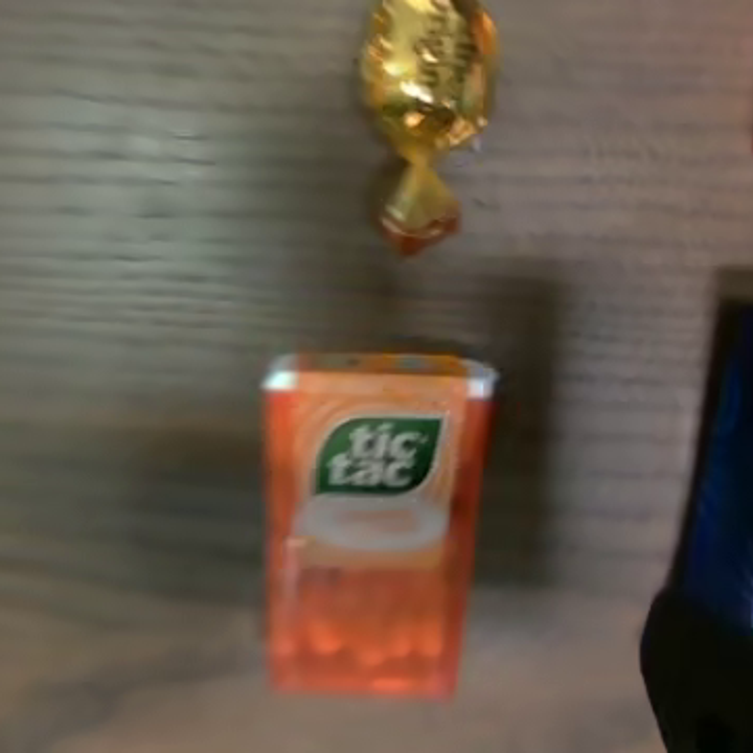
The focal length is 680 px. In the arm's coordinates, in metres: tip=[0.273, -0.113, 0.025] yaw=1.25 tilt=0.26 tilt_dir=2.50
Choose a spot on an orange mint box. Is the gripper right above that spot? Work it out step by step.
Orange mint box: at (375, 521)
Spot straight below the gripper: (301, 567)
Offset right in the image ≈ 0.012 m
Offset up in the image ≈ 0.008 m
Image right, in the arm's axes = (cos(yaw), sin(yaw)) = (cos(1.25), sin(1.25)) = (0.315, 0.949)
Image up, in the arm's axes = (-sin(yaw), cos(yaw)) = (-0.949, 0.315)
Move = offset right × image right + offset up × image up = 0.012 × (0.315, 0.949) + 0.008 × (-0.949, 0.315) = (-0.004, 0.014) m
Target = tip + move = (0.273, -0.113) + (-0.004, 0.014) = (0.269, -0.099) m
Length of the move = √((-0.004)² + 0.014²) = 0.015 m
Lined up (within 0.02 m)? 0.015 < 0.02, so yes
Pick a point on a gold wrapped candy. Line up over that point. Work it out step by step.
Gold wrapped candy: at (425, 105)
Spot straight below the gripper: (301, 567)
Offset right in the image ≈ 0.019 m
Offset up in the image ≈ 0.074 m
Image right, in the arm's axes = (cos(yaw), sin(yaw)) = (cos(1.25), sin(1.25)) = (0.315, 0.949)
Image up, in the arm's axes = (-sin(yaw), cos(yaw)) = (-0.949, 0.315)
Move = offset right × image right + offset up × image up = 0.019 × (0.315, 0.949) + 0.074 × (-0.949, 0.315) = (-0.064, 0.041) m
Target = tip + move = (0.273, -0.113) + (-0.064, 0.041) = (0.209, -0.072) m
Length of the move = √((-0.064)² + 0.041²) = 0.076 m
Lined up to begin with (within 0.02 m)? 0.076 ≥ 0.02, so no
